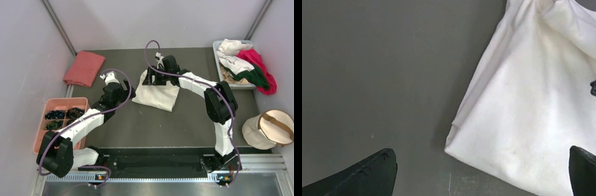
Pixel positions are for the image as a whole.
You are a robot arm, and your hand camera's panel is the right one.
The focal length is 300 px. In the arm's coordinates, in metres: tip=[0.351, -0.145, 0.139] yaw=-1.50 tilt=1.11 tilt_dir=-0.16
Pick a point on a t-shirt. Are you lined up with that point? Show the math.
T-shirt: at (559, 102)
Where the gripper would land if lowered vertically: (424, 162)
Error right in the image ≈ 0.105 m
Error up in the image ≈ 0.052 m
Image right, in the arm's axes = (cos(yaw), sin(yaw)) = (cos(-1.50), sin(-1.50)) = (0.071, -0.997)
Image up, in the arm's axes = (-sin(yaw), cos(yaw)) = (0.997, 0.071)
Move = error right × image right + error up × image up = 0.105 × (0.071, -0.997) + 0.052 × (0.997, 0.071) = (0.059, -0.101) m
New position = tip + move = (0.351, -0.145) + (0.059, -0.101) = (0.410, -0.246) m
Distance to move = √(0.059² + (-0.101)²) = 0.117 m
Lined up (within 0.02 m)? 0.117 ≥ 0.02, so no
